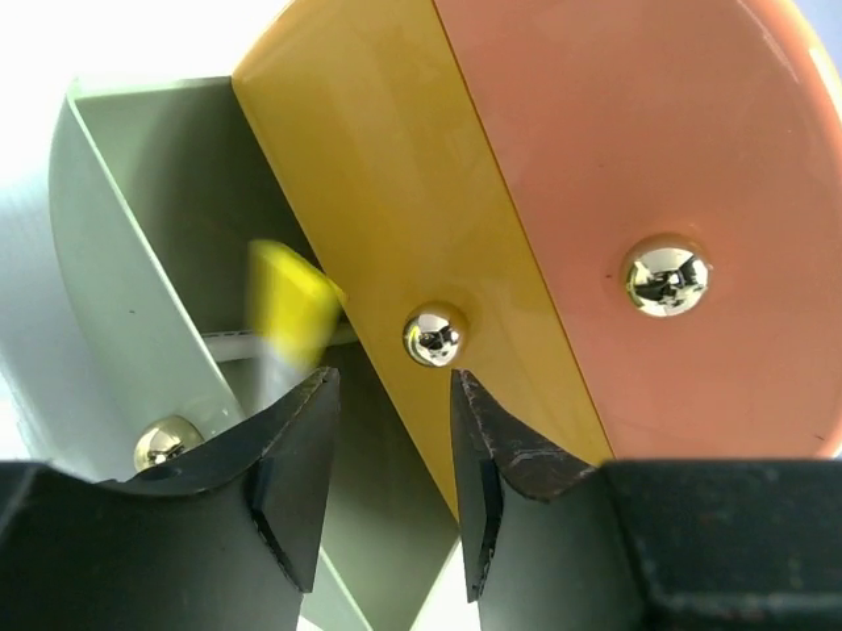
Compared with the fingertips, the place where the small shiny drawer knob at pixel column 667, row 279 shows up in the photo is higher.
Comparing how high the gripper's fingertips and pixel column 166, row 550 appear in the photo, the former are higher.
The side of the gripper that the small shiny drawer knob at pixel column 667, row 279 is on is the right.
